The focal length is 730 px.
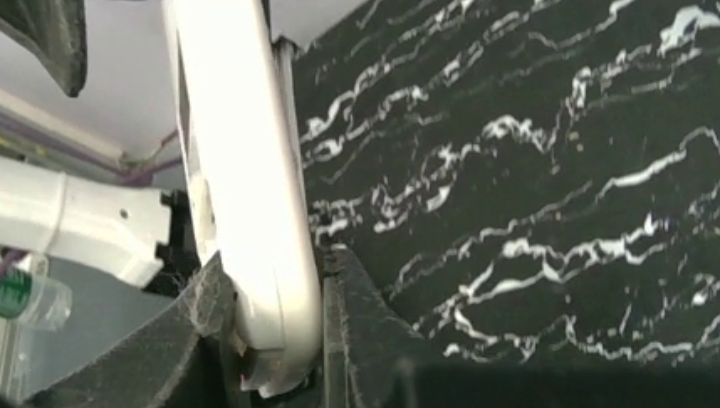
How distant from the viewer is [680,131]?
0.485m

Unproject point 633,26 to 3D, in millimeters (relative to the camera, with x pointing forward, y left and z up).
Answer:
(538, -200, 131)

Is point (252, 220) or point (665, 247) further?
point (665, 247)

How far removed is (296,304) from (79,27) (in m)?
0.089

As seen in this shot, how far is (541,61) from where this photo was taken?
584 mm

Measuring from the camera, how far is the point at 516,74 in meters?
0.595

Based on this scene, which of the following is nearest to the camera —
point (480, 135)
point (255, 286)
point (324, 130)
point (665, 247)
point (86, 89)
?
point (255, 286)

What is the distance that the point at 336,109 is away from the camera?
73.1cm

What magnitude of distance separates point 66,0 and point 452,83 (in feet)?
1.648

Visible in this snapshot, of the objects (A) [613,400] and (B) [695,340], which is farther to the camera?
(B) [695,340]

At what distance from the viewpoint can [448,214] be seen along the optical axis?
58.4cm

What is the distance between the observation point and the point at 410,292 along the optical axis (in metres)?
0.578

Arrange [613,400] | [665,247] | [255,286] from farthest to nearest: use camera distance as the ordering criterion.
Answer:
[665,247] → [255,286] → [613,400]

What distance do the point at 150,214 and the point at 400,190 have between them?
0.210 m

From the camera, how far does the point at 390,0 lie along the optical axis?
74.3cm

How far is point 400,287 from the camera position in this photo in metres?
0.587

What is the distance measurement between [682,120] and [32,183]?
1.480 ft

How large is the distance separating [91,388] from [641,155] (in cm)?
47.6

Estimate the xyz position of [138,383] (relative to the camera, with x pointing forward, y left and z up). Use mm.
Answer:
(77, 24, -19)

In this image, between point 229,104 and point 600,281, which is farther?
point 600,281

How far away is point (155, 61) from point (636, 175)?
557mm

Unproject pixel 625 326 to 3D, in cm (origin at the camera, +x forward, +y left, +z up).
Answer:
(46.0, -16.3, -7.5)

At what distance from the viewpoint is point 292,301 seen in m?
0.122
